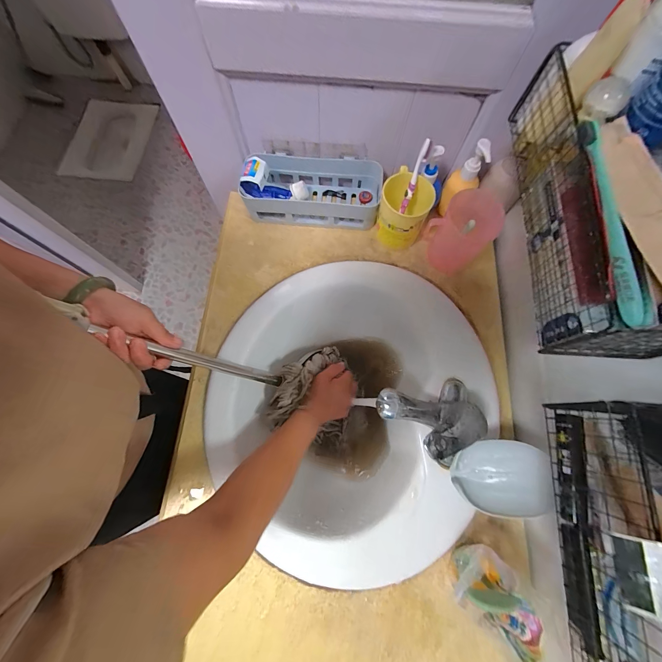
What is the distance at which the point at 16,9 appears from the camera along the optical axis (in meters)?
1.266

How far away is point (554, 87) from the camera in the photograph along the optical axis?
0.293 metres

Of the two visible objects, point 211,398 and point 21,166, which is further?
point 21,166

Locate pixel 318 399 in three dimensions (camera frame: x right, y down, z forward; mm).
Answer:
(-20, 112, 470)

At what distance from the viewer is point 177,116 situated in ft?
1.528

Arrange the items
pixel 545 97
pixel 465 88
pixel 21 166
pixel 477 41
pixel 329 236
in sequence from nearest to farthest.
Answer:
pixel 545 97
pixel 477 41
pixel 465 88
pixel 329 236
pixel 21 166

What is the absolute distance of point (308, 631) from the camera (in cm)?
37.4

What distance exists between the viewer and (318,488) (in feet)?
1.565

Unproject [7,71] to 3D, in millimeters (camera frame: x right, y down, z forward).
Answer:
(-1506, -1211, 1339)

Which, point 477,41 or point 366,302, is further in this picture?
point 366,302

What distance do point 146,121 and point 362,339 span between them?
1796mm

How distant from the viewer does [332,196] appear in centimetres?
58.5

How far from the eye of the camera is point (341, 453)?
529 millimetres

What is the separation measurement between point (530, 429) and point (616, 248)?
1.021 ft

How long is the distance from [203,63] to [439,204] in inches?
17.04

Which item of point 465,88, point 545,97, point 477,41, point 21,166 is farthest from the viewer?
point 21,166

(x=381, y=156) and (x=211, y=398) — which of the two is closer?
(x=211, y=398)

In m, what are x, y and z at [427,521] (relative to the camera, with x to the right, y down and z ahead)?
(0.136, 0.271, 0.408)

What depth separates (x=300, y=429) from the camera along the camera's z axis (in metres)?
0.427

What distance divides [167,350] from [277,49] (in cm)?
44.6

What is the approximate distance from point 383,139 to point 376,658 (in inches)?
30.80

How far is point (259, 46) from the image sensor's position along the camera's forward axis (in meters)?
0.411

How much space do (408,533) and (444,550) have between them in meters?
0.050
